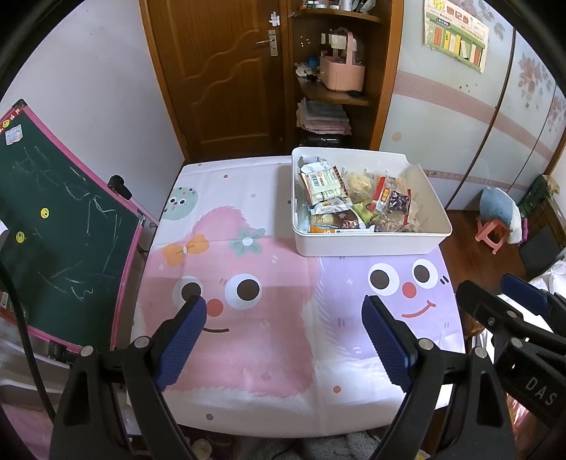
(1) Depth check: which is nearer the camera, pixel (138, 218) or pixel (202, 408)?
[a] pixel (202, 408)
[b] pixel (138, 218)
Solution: [a]
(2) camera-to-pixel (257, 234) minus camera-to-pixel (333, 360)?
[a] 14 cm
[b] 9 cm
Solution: [a]
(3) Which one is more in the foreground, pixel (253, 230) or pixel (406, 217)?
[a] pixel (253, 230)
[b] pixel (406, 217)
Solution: [b]
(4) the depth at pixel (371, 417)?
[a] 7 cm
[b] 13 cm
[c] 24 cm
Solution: [c]
